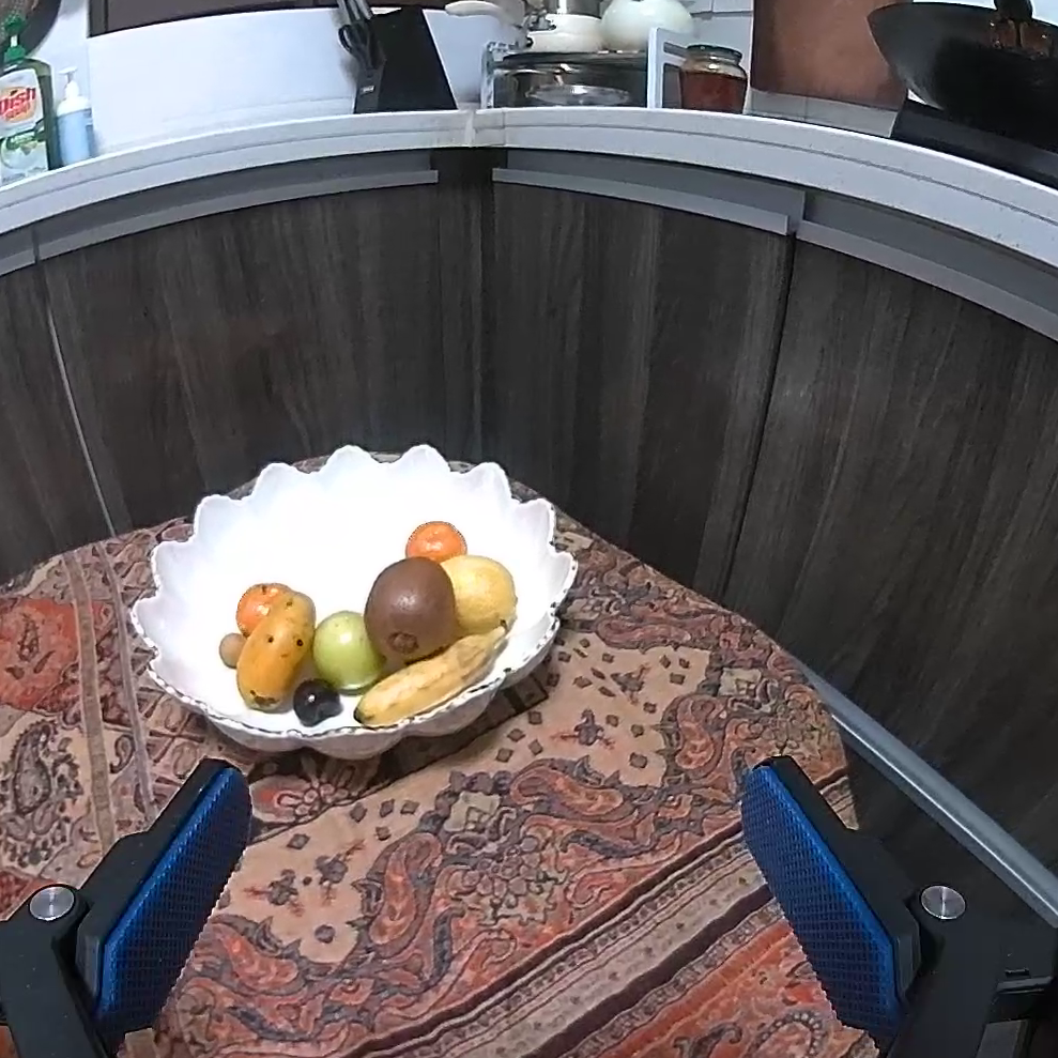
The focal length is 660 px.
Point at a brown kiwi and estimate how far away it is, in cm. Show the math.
Pixel: (411, 606)
Opposite edges: (396, 562), (423, 656)
Span in the image = sqrt((423 - 396)^2 + (656 - 562)^2) = 98 px
Actual span: about 5.6 cm
Distance from the camera = focal length * actual span / span in the image = 660 * 5.6 / 98 = 37.7 cm
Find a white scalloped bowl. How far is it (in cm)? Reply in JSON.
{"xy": [322, 533], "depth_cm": 50.9}
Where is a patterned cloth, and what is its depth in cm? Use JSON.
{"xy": [494, 972], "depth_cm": 27.0}
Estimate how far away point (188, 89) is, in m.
0.766
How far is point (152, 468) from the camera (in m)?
0.589
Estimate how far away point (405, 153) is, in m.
0.556
